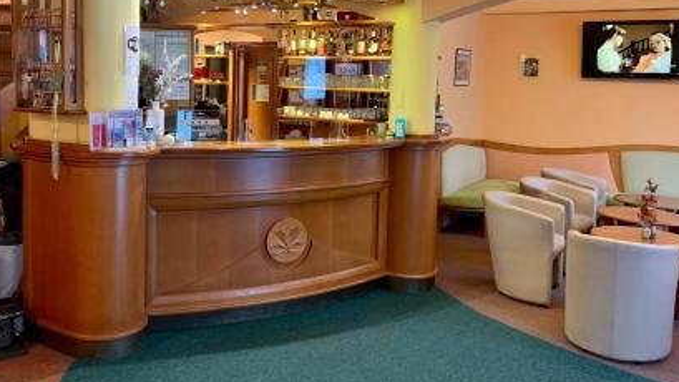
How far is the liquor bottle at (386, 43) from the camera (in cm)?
649.2
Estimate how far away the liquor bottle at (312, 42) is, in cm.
723.0
